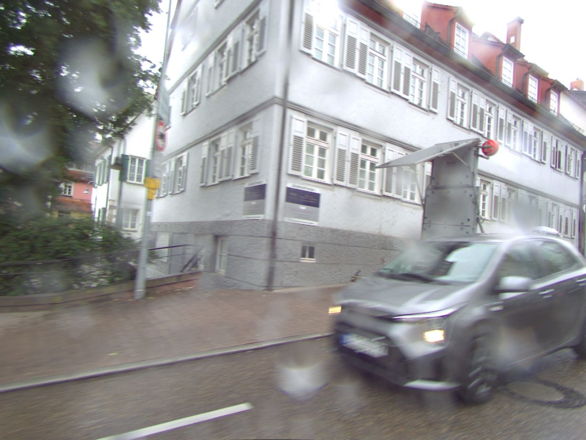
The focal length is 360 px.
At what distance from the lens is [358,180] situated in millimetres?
10468

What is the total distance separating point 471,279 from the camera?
3.67 m

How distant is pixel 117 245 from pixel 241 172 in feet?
12.9

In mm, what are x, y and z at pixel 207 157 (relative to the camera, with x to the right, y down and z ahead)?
(-2745, -1902, 11386)

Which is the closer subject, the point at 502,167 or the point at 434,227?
the point at 434,227

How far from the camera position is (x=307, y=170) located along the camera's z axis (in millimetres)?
9489

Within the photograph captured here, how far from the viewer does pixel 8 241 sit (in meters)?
6.87

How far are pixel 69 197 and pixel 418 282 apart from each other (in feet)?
121

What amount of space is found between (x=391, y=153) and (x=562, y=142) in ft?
42.7

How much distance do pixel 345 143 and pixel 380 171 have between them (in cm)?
155

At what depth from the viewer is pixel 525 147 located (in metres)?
16.0

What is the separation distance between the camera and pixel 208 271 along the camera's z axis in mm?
10415

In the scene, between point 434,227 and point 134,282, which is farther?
point 434,227

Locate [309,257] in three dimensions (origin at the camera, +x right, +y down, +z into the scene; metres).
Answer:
(0.42, 0.91, 9.20)

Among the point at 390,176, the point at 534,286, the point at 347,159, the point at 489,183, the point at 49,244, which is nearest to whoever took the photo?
the point at 534,286

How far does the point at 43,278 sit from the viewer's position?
6.84m

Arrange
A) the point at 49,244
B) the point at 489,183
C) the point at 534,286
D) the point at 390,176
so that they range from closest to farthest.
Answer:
the point at 534,286
the point at 49,244
the point at 390,176
the point at 489,183

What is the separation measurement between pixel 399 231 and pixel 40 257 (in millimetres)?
9220

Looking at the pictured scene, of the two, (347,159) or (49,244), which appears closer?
(49,244)

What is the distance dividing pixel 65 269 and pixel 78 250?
63 centimetres

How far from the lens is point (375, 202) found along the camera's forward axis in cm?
1045

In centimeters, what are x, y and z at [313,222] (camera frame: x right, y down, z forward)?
(50, 5, 908)

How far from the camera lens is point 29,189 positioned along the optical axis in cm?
687
